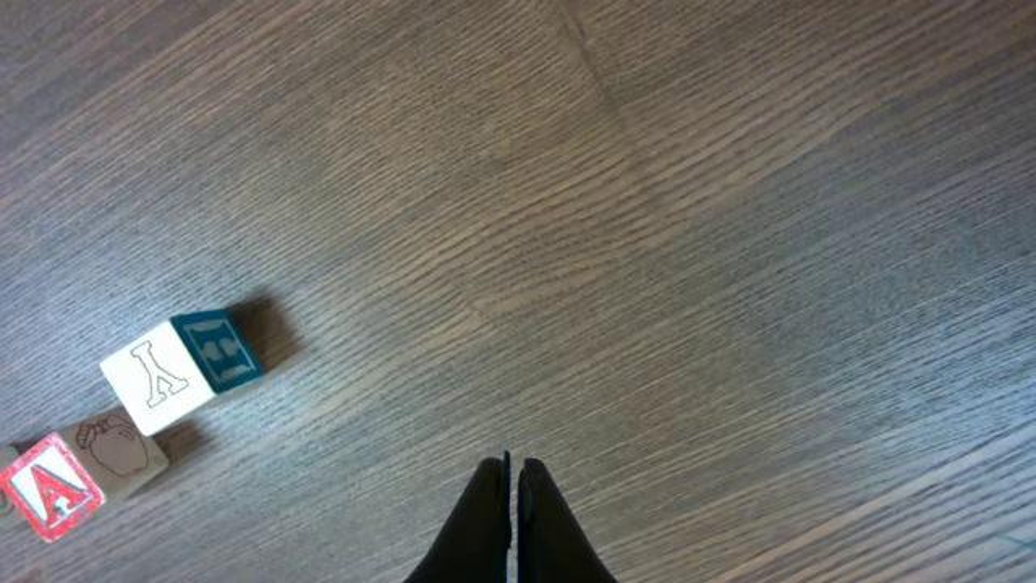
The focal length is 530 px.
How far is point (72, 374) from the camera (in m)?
0.204
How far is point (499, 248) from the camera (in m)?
0.187
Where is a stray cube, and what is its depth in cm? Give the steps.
Pixel: (188, 361)
Endpoints: (158, 325), (201, 404)
Size in the image = √((201 − 158)² + (404 − 325)²) = 90 px
Real size ≈ 2.9 cm
Depth = focal length × real size / size in the image = 530 × 2.9 / 90 = 17.1 cm
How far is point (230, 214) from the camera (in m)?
0.193
